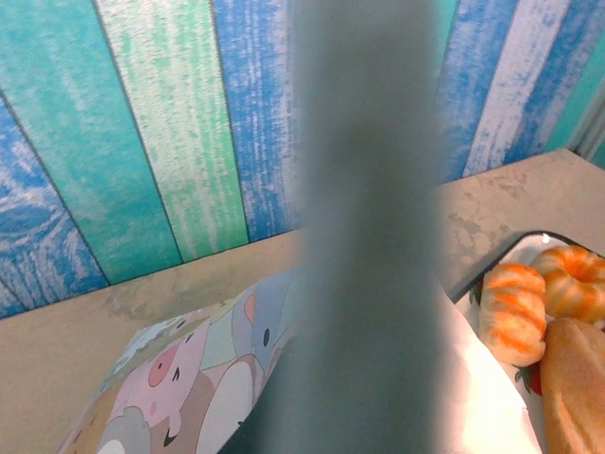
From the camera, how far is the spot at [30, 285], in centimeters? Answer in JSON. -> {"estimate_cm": 43.1}
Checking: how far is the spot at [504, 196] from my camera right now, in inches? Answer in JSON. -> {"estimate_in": 22.6}
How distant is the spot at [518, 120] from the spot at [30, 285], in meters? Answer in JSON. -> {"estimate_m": 0.736}
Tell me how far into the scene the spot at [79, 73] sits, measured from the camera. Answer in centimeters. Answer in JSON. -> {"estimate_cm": 32.4}
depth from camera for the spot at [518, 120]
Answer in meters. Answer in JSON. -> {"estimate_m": 0.599}
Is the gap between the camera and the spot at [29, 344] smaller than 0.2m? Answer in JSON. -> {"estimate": false}
